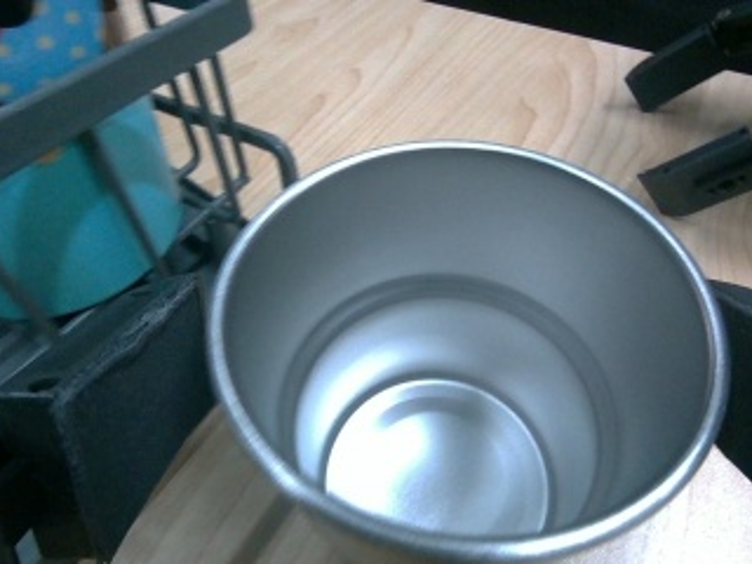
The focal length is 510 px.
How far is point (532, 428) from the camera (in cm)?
13.2
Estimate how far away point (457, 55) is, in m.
0.305
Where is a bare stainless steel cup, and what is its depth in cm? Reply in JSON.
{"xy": [468, 346], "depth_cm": 13.5}
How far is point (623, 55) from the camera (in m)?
0.304
